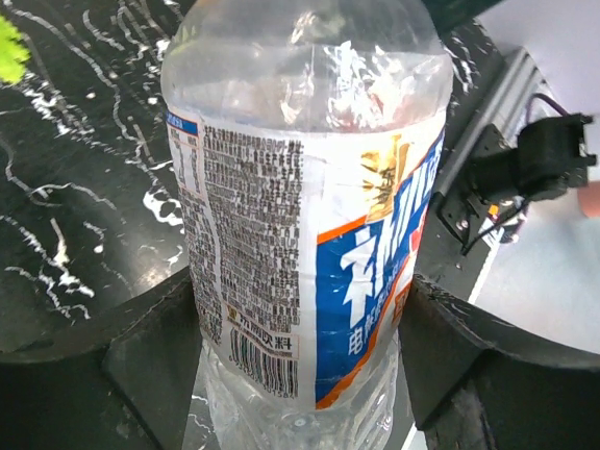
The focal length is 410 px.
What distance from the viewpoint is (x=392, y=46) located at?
0.076m

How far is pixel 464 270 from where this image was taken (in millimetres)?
522

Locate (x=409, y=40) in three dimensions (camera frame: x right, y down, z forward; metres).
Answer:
(0.022, -0.037, 0.080)

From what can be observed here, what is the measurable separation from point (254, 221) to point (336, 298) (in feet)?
0.082

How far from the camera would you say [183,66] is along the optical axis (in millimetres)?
78

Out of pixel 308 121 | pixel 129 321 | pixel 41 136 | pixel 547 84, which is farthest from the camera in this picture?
pixel 547 84

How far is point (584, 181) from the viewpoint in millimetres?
440

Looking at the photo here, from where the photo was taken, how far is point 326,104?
0.229 ft

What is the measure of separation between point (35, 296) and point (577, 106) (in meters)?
0.875

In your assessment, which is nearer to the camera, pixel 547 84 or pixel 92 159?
pixel 92 159

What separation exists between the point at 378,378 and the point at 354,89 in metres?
0.084

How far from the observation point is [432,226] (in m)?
0.508

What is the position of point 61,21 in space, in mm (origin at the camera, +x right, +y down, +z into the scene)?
(-194, -166, 328)

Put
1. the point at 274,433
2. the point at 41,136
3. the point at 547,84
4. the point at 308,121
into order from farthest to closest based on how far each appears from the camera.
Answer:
the point at 547,84 > the point at 41,136 > the point at 274,433 > the point at 308,121

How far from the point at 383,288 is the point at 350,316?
0.010m

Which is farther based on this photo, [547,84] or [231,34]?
[547,84]

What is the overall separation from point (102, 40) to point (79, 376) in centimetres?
35.8

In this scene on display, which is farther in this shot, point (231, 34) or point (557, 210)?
point (557, 210)

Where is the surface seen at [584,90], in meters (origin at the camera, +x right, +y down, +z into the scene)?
(0.508, -0.241, 0.706)

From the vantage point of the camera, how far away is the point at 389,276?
94 mm

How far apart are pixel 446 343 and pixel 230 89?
68 millimetres

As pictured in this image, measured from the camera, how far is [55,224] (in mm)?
304

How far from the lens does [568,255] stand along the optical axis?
663 mm
